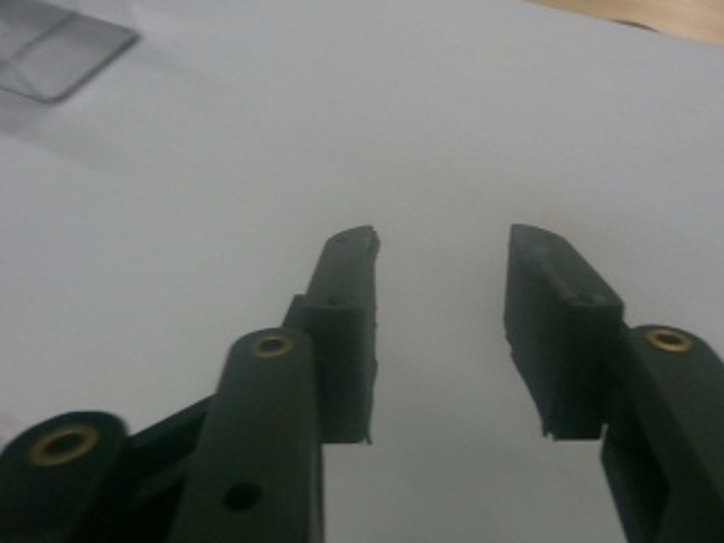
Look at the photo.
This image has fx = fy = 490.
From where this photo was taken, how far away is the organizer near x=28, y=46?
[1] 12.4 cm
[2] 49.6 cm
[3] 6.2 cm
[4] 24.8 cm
4
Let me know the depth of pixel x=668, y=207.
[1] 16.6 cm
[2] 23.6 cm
1
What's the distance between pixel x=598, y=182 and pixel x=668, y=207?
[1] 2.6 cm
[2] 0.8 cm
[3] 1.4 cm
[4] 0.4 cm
1
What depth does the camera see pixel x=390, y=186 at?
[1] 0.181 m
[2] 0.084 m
1
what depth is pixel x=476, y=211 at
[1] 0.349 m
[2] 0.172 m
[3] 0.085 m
2
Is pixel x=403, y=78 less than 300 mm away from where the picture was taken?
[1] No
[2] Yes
2
